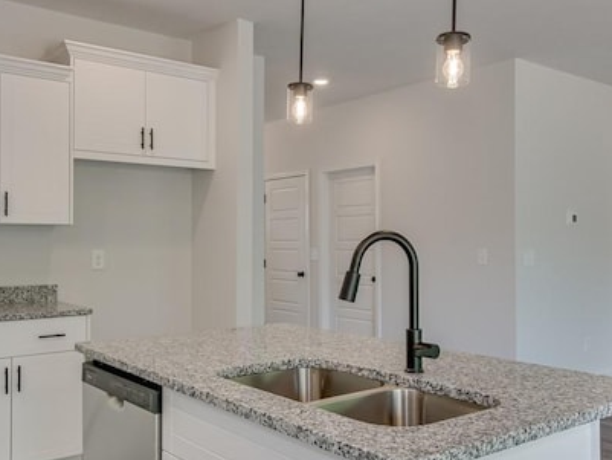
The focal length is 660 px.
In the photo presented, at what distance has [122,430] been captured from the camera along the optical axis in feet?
6.85

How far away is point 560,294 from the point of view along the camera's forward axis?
5226 mm

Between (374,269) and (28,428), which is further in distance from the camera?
(374,269)

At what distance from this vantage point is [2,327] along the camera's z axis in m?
3.21

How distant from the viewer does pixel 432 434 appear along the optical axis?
1280mm

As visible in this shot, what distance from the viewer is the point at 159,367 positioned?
1932 millimetres

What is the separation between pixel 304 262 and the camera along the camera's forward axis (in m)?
6.80

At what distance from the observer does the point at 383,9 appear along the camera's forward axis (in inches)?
152

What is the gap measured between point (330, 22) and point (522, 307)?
2500 mm

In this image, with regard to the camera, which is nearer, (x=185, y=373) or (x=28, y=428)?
(x=185, y=373)

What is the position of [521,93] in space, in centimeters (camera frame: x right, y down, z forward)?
(162, -102, 489)

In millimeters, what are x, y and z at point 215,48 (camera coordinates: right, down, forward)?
(-573, -1157, 4147)

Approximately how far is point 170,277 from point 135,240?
34 cm

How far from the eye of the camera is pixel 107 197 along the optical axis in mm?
4058

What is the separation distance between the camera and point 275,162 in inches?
284

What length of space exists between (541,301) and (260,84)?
2.69 metres

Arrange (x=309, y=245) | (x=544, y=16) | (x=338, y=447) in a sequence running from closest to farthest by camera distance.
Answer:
(x=338, y=447)
(x=544, y=16)
(x=309, y=245)

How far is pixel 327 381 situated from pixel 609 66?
4.16 meters

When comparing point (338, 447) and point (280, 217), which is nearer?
point (338, 447)

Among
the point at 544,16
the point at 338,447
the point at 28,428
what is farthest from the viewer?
the point at 544,16

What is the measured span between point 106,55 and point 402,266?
3.13 m

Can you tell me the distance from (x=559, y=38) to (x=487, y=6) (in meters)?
0.90

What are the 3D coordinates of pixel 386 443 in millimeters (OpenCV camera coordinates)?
(150, 395, 1221)
